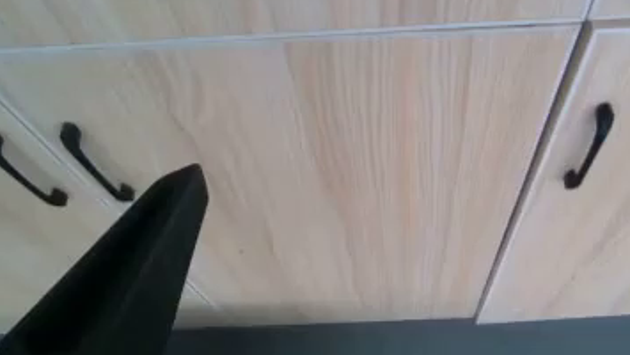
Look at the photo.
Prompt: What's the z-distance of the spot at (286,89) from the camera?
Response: 50.1 cm

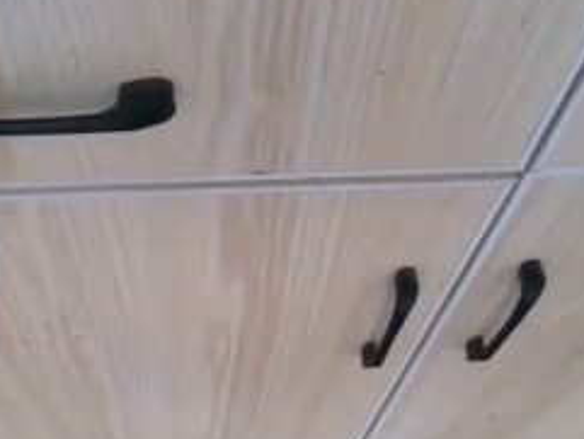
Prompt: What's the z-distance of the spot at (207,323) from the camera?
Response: 49.3 cm

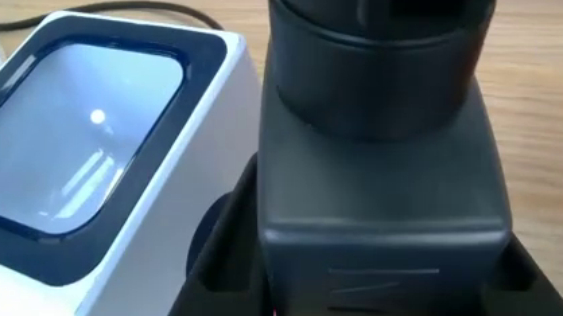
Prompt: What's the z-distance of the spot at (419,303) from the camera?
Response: 7.6 cm

